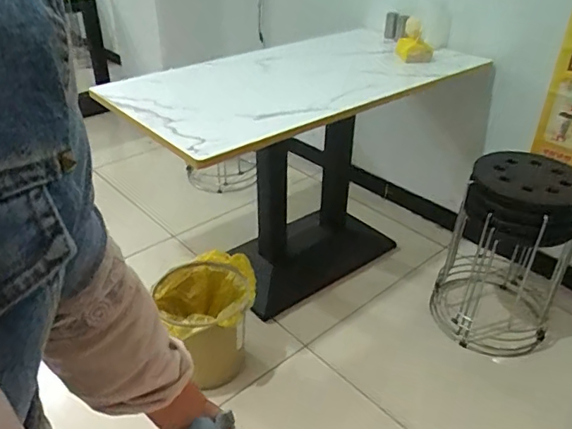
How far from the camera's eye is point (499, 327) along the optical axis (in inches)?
60.75

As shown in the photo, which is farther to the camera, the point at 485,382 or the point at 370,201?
the point at 370,201

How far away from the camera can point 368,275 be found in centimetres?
179.9

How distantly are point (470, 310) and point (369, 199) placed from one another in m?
0.66

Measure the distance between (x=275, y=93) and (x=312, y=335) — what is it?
30.35 inches

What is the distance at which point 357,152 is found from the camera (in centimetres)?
204.1

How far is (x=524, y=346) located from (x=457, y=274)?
0.33m

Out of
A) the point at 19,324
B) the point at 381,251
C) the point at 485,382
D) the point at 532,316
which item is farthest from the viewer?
the point at 381,251

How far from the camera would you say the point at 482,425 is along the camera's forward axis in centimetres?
136.3

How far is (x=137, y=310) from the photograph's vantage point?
0.42m

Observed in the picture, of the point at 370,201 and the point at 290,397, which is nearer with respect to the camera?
the point at 290,397

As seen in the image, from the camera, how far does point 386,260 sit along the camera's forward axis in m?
1.87

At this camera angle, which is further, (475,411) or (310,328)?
(310,328)

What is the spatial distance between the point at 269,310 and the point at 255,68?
0.78 meters

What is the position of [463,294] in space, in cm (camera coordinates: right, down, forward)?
(60.7, 27.3, 170.9)

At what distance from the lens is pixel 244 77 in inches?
60.51

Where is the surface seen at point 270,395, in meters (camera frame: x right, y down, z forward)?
(-0.044, 0.516, 1.427)

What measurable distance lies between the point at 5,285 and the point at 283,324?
1467 millimetres

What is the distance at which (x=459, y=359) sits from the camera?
1514 millimetres

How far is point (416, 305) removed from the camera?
160.4 cm

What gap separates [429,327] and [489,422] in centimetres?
30.7

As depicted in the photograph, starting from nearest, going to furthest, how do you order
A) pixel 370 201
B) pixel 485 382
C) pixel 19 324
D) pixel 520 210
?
1. pixel 19 324
2. pixel 520 210
3. pixel 485 382
4. pixel 370 201

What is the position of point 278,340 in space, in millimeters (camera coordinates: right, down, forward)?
(-24, 391, 1553)
